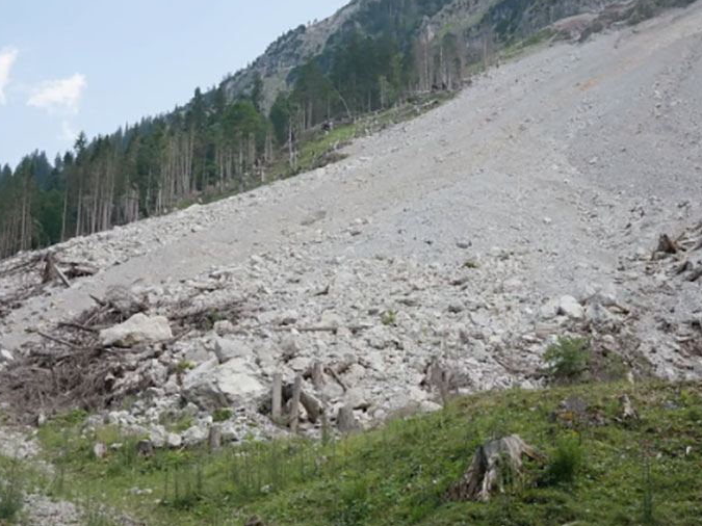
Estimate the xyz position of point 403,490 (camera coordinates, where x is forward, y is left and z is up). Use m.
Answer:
(8.66, -0.65, -2.86)

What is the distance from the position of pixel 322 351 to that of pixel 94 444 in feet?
18.1

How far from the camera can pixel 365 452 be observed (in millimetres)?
10706

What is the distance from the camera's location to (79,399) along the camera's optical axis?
16.2 metres

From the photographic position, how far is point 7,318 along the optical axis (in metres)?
23.2

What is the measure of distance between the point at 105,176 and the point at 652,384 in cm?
6286

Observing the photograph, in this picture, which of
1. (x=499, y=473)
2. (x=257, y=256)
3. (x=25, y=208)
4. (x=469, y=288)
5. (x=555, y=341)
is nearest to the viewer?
(x=499, y=473)

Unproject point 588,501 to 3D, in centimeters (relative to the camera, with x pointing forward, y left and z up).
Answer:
(705, -242, -244)

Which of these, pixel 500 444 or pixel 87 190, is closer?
pixel 500 444

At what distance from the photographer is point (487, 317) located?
714 inches

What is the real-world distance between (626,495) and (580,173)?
2695 centimetres

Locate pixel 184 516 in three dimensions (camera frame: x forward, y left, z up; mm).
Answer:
(10019, 2442, -3716)

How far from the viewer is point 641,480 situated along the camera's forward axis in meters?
7.30

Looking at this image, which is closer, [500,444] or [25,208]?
[500,444]

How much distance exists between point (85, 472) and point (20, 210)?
57.2 m

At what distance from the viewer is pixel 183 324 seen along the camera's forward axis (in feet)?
63.8

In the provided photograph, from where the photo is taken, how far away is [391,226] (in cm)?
2716

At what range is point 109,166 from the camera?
2584 inches

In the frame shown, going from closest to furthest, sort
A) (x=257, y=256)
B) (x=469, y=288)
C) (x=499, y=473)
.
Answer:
1. (x=499, y=473)
2. (x=469, y=288)
3. (x=257, y=256)

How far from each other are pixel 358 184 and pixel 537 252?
614 inches

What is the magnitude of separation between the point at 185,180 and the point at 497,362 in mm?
59064

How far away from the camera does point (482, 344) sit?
54.7ft

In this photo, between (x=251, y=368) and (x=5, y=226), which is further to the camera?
(x=5, y=226)
